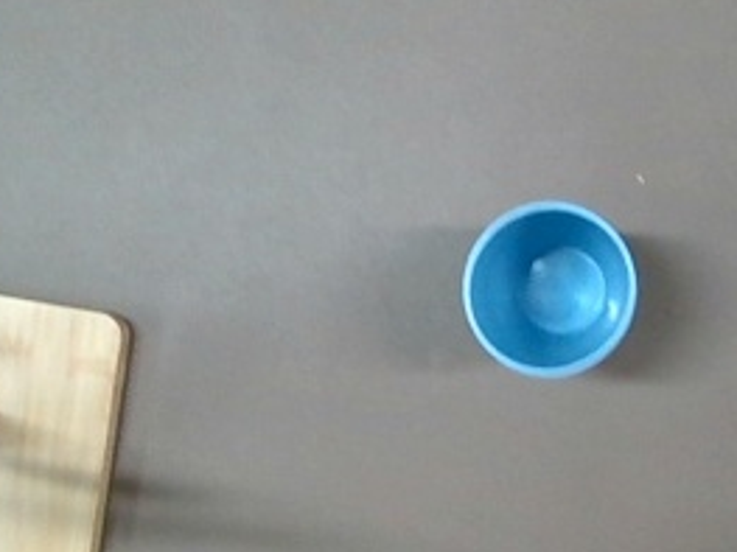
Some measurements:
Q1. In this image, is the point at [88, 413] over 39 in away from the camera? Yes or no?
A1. no

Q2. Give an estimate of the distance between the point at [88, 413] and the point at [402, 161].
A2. Roughly 226 mm in a straight line.

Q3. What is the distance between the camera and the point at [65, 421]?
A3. It's roughly 643 mm from the lens.

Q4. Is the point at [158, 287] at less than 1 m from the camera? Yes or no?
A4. yes

